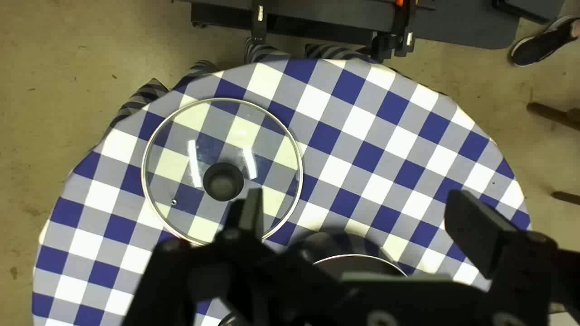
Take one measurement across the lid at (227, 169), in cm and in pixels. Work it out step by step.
Physical size ≈ 24.7 cm
Endpoints: (141, 178), (301, 162)
Size in pixels = √((301 − 141)² + (178 − 162)²) = 161 px
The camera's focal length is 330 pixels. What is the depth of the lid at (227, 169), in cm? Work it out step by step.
Depth = focal length × physical size ÷ size in pixels = 330 × 24.7 ÷ 161 = 50.6 cm
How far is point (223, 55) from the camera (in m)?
1.194
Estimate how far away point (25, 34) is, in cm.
109.9
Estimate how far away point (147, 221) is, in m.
0.533
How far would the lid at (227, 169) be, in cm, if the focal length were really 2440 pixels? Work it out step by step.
Depth = focal length × physical size ÷ size in pixels = 2440 × 24.7 ÷ 161 = 374.3 cm
